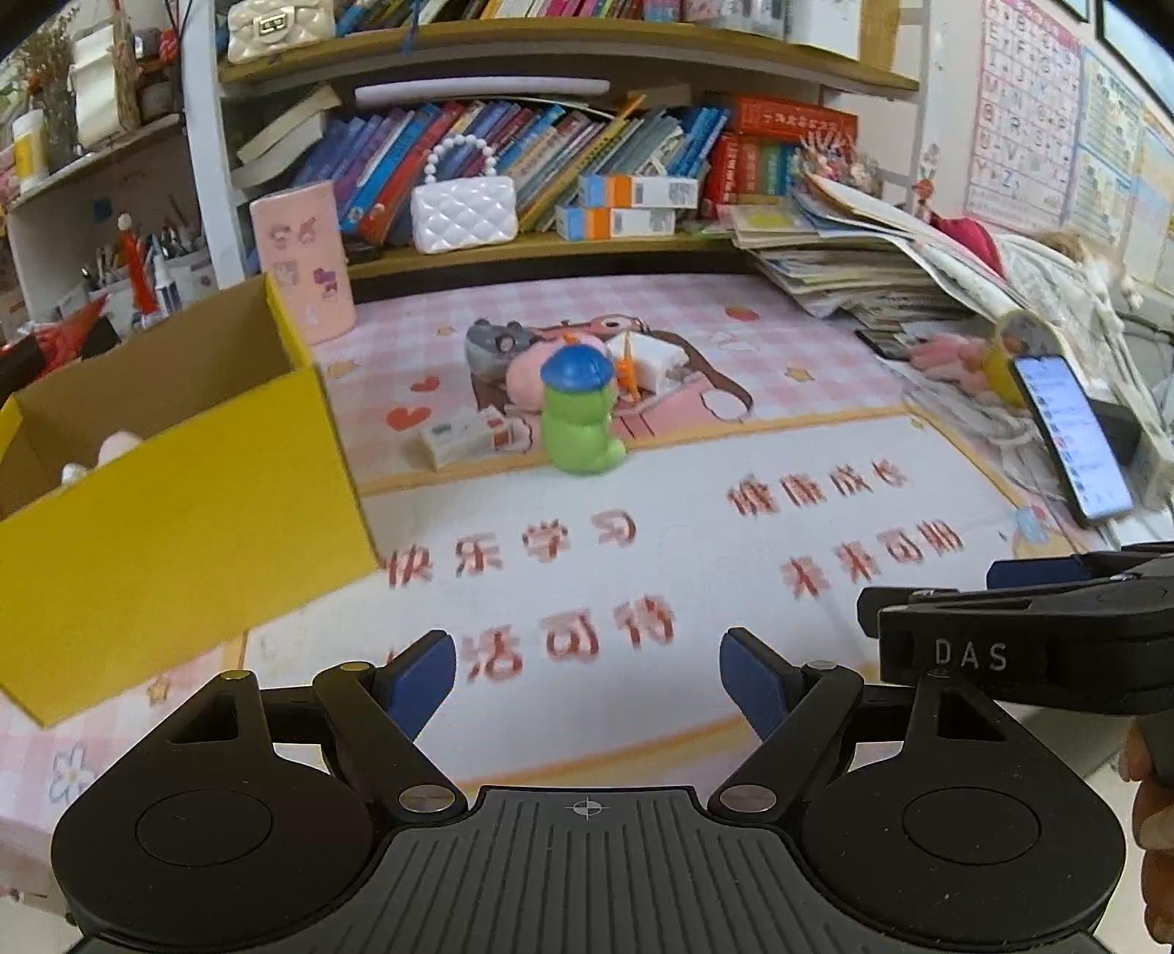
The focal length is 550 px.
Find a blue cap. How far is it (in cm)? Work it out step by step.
Position in the image: (577, 367)
Edges: (541, 368), (614, 368)
Size in pixels = 614 − 541 = 73 px
Physical size ≈ 4.0 cm
Depth = focal length × physical size ÷ size in pixels = 550 × 4.0 ÷ 73 = 30.1 cm
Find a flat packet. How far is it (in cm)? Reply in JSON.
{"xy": [466, 436], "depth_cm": 33.3}
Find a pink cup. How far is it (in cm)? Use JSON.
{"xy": [300, 260], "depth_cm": 43.0}
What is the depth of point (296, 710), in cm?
8.2
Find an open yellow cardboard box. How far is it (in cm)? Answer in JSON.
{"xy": [177, 528], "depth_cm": 18.1}
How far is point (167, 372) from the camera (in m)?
0.299
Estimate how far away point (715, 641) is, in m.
0.238
